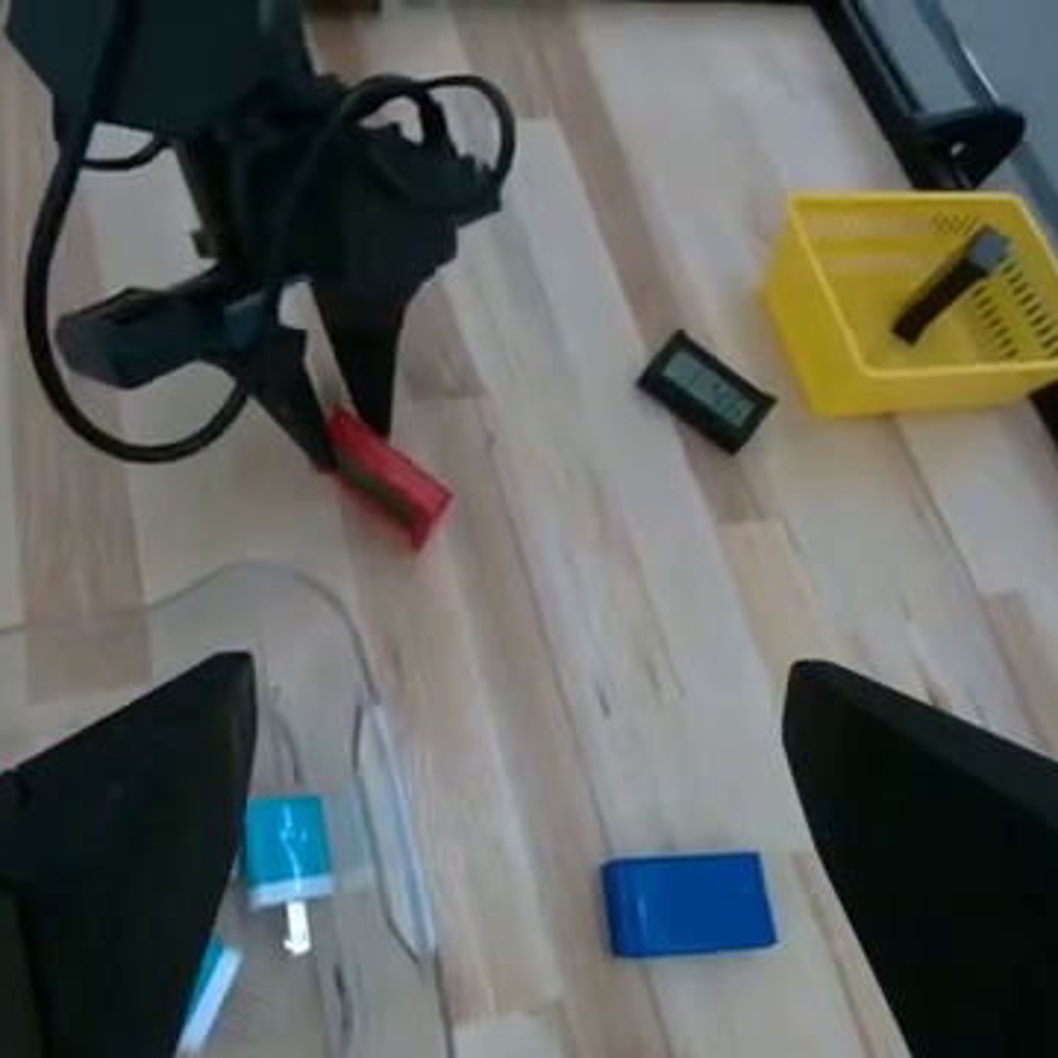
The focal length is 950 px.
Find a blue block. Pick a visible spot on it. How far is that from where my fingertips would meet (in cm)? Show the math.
Where the fingertips would meet: at (526, 696), depth ≈ 10.9 cm
Blue block: at (686, 900), depth ≈ 36.3 cm
Forward = object depth - fingertip depth = 36.3 - 10.9 = 25.4 cm
Right of the fingertips ≈ 8.6 cm
Down from the fingertips ≈ 12.2 cm
Total distance = √(forward² + right² + down²) = √(25.4² + 8.6² + 12.2²) = 29.5 cm
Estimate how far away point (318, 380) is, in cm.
45.3
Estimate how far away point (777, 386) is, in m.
0.505
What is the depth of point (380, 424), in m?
0.413
